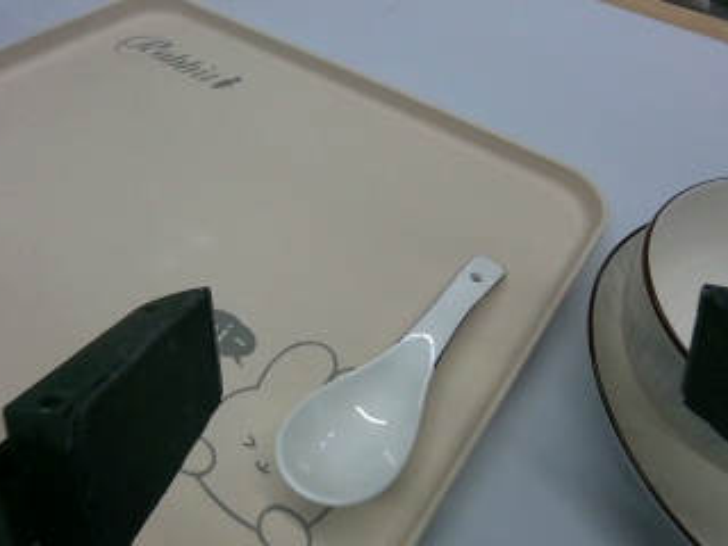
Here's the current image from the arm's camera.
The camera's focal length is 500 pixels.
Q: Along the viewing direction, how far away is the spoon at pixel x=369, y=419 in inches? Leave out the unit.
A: 7
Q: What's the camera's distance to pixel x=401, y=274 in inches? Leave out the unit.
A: 9
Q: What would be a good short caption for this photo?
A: White spoon on a beige cartoon tray
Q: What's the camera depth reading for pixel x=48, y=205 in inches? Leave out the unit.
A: 10
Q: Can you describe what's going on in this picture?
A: A white ceramic spoon rests on a beige tray decorated with a cartoon drawing and the word "Rabbit". To the right, a dark-rimmed bowl sits on a matching plate, all on a pale surface. Two dark gripper fingers reach in from the left and right edges.
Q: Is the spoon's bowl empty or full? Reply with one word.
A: Empty
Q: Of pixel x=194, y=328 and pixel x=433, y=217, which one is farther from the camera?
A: pixel x=433, y=217
